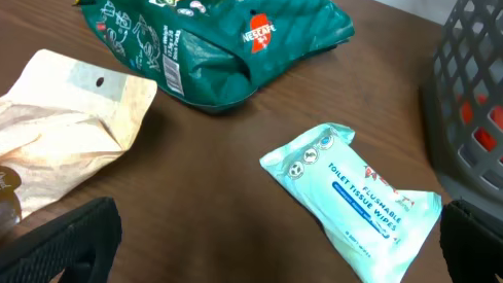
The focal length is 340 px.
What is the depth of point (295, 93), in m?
0.357
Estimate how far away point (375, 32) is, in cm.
50.8
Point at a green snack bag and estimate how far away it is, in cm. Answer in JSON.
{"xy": [209, 25], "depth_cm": 27.6}
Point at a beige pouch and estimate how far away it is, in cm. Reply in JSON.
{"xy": [37, 139], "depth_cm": 19.2}
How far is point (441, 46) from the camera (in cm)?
38.3
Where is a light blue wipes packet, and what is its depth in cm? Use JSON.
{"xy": [378, 219], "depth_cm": 22.0}
